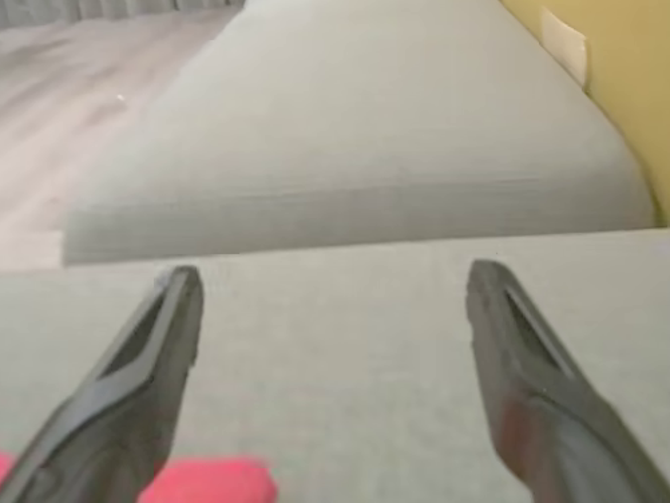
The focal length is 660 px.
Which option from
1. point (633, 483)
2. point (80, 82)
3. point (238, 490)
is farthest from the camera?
point (80, 82)

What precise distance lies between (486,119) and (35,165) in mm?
1399

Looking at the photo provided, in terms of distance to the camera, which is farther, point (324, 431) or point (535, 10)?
point (535, 10)

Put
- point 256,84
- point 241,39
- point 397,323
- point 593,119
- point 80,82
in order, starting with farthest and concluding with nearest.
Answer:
point 80,82 > point 241,39 > point 256,84 > point 593,119 > point 397,323

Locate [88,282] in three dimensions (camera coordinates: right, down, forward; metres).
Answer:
(-0.151, 0.019, 0.402)

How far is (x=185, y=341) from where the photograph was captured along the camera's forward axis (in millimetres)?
97

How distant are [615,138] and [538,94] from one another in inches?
4.38

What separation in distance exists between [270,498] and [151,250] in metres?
0.42

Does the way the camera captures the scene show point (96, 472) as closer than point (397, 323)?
Yes

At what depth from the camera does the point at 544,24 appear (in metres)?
1.00

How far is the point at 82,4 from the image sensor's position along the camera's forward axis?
3.65 metres

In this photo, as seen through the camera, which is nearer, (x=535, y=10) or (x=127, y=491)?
(x=127, y=491)

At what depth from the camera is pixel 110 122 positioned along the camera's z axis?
6.343 ft

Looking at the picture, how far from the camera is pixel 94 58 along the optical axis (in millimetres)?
2762

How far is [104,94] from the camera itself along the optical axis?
2222mm

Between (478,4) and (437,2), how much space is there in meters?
0.07

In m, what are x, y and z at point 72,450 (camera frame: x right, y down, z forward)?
(-0.029, 0.022, 0.074)

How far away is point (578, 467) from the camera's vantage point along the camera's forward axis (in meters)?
0.07

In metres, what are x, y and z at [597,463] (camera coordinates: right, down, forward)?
(0.028, 0.023, 0.072)

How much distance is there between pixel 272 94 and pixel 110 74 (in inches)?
77.41

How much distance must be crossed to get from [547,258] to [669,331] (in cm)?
9.0

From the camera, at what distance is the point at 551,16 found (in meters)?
0.97

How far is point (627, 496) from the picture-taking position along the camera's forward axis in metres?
0.07
